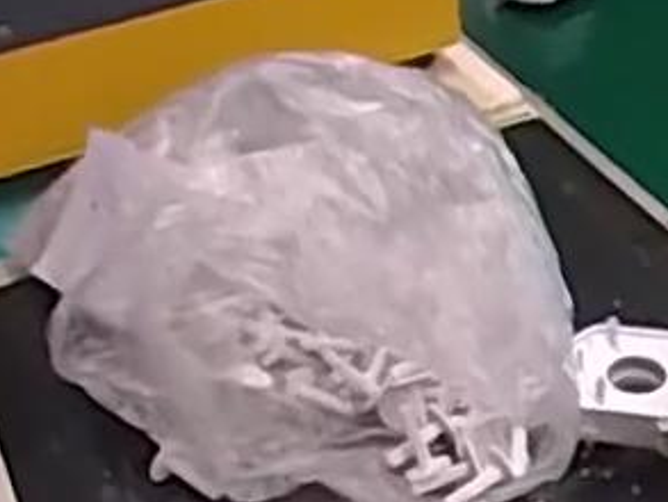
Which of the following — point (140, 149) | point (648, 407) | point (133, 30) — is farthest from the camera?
point (133, 30)

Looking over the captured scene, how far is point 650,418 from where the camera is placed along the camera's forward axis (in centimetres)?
61.3

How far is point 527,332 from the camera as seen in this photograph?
590mm

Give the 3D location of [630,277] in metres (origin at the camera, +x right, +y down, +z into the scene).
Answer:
(0.145, 0.013, 0.708)

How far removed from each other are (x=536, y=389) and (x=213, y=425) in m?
0.159

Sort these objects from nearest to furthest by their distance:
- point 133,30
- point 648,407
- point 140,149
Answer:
point 648,407 < point 140,149 < point 133,30

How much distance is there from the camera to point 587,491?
61.9 cm

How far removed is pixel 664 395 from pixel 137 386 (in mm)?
226

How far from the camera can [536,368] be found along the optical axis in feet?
1.836

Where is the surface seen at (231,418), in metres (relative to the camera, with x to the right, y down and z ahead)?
(-0.045, 0.073, 0.646)

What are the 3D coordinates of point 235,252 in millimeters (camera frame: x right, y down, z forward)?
(-41, 1, 616)

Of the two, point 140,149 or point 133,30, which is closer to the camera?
point 140,149

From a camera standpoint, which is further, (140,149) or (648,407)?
(140,149)

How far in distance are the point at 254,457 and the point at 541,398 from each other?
14.5 centimetres

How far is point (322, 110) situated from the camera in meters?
0.692

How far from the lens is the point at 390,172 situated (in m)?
0.663

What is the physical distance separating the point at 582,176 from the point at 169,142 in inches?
10.01

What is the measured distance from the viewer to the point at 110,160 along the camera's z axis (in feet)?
2.294

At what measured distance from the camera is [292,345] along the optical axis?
66.8 cm

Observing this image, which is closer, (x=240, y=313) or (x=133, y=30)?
(x=240, y=313)

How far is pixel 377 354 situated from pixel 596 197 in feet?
0.694

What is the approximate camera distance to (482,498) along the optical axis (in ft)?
1.991

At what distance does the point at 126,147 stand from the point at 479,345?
0.213 m
